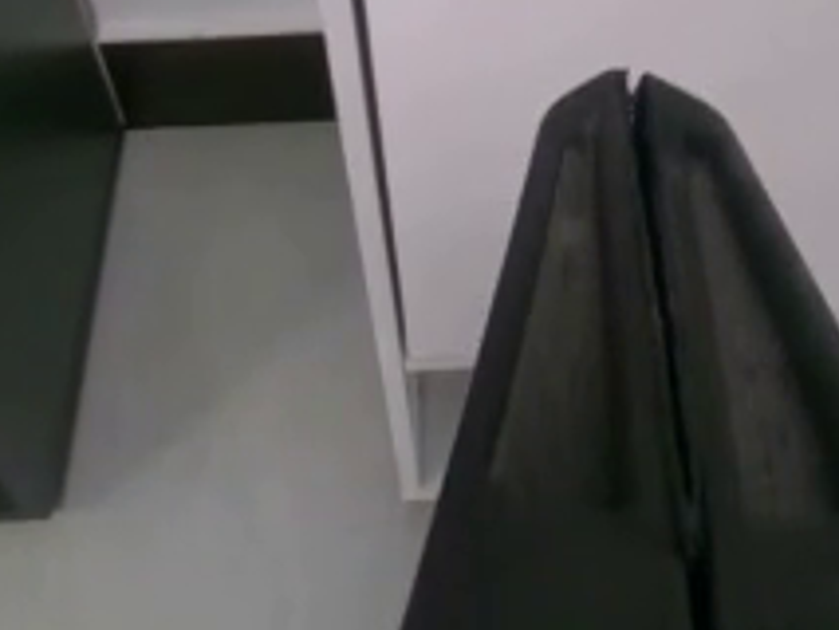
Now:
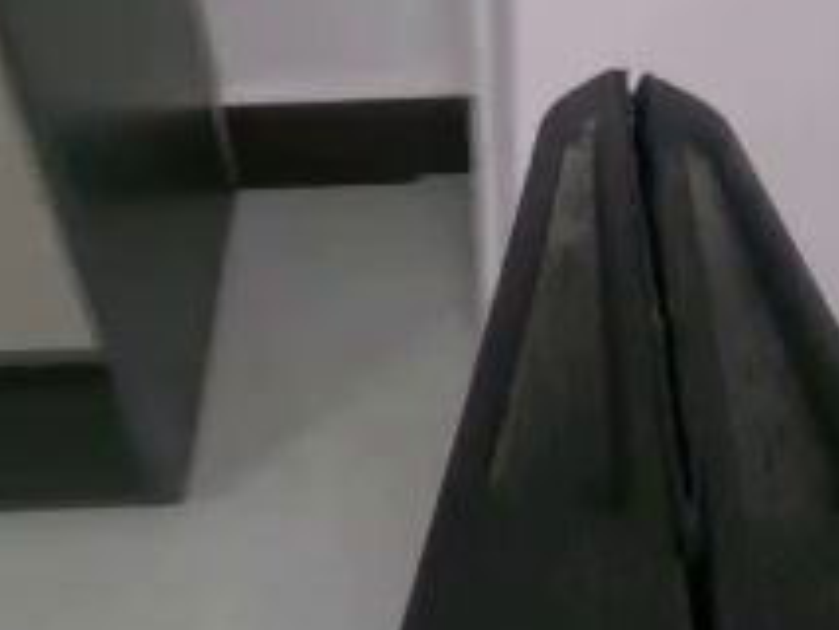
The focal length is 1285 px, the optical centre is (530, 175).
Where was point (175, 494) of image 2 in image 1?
[46, 502]
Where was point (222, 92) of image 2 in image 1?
[100, 29]
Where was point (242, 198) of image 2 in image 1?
[131, 141]
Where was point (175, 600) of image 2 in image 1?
[49, 623]
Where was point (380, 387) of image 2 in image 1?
[283, 366]
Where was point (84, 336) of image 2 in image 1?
out of view
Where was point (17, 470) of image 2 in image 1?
out of view
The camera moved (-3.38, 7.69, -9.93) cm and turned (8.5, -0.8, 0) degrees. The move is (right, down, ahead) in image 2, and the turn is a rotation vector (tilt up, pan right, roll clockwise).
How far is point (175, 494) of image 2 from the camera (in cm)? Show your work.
In image 1: (46, 502)
Lens distortion: small
With the camera's turn undone = (46, 502) rotated by (-8.5, 0.8, 0) degrees = (42, 712)
Parallax in y = 712 - 494 = 218 px
Pixels from centre = 712 - 175 = 537 px
Depth = (focal length * move down - pixels from centre * move ahead) / parallax = (1285 * 7.69 - 537 * (-9.93)) / 218 = (9881.65 - (-5332.41)) / 218 = 15214.06 / 218 = 69.8 cm
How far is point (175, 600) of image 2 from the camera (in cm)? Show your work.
In image 1: (49, 623)
Lens distortion: small
With the camera's turn undone = (49, 623) rotated by (-8.5, 0.8, 0) degrees = (38, 847)
Parallax in y = 847 - 600 = 247 px
Pixels from centre = 847 - 175 = 672 px
Depth = (focal length * move down - pixels from centre * move ahead) / parallax = (1285 * 7.69 - 672 * (-9.93)) / 247 = (9881.65 - (-6672.96)) / 247 = 16554.61 / 247 = 67.0 cm
